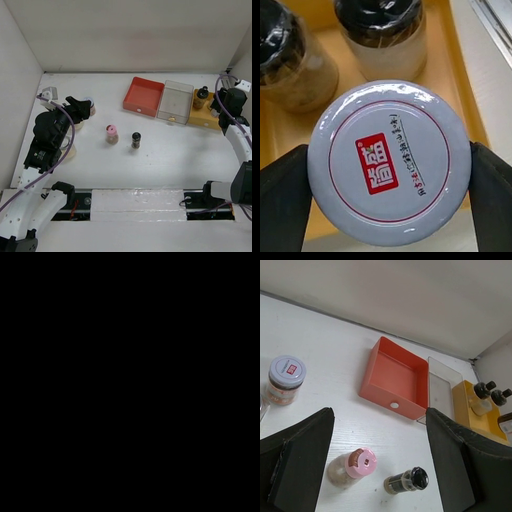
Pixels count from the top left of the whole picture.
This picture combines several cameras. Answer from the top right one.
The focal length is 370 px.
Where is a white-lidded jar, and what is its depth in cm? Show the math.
Location: (388, 162)
Endpoints: (389, 80), (389, 245)
Size in pixels = 245 − 80 = 165 px
Physical size ≈ 6.0 cm
Distance from the camera = focal length × physical size / size in pixels = 370 × 6.0 / 165 = 13.5 cm
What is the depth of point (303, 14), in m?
0.325
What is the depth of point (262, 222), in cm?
9.2
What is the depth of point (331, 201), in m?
0.132
